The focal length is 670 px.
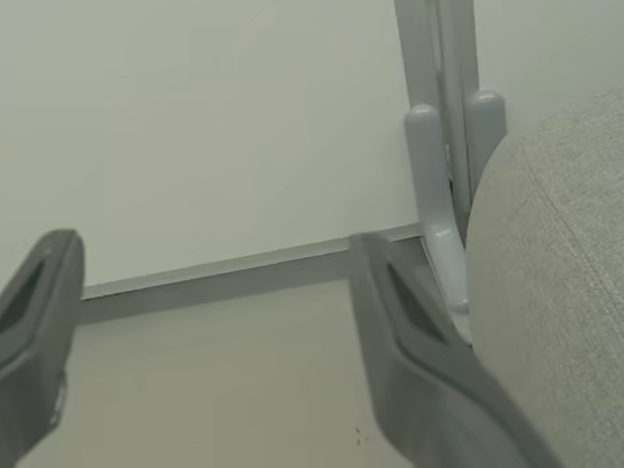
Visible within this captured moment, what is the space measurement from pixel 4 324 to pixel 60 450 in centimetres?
76.3

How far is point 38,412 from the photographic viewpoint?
0.083 meters

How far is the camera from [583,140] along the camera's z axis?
457mm

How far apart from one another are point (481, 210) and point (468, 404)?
46.2cm

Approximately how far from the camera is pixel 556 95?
2.553ft

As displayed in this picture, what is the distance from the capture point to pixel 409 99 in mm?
775

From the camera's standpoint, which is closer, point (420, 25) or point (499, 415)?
point (499, 415)

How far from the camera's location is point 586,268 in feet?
1.257

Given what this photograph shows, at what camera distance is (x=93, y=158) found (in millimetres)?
785

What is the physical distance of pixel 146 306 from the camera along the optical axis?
951 millimetres

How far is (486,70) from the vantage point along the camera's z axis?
0.759m

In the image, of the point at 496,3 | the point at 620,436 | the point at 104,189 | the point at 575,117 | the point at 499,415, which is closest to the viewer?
the point at 499,415

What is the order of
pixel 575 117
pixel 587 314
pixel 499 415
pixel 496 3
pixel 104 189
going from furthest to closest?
1. pixel 104 189
2. pixel 496 3
3. pixel 575 117
4. pixel 587 314
5. pixel 499 415

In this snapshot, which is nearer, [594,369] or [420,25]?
[594,369]

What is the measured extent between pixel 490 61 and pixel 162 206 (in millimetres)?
414

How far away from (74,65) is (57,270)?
694 millimetres

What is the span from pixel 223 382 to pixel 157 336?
142 millimetres

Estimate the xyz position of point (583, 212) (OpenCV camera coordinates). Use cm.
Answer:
(15.1, -1.3, 40.9)

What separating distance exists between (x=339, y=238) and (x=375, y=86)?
0.677 ft

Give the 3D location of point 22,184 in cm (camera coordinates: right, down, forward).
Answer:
(-36.5, -6.2, 79.7)

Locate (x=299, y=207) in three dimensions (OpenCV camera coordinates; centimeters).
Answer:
(-1.7, -3.3, 84.4)

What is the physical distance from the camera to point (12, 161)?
0.779 meters

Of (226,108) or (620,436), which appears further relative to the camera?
(226,108)
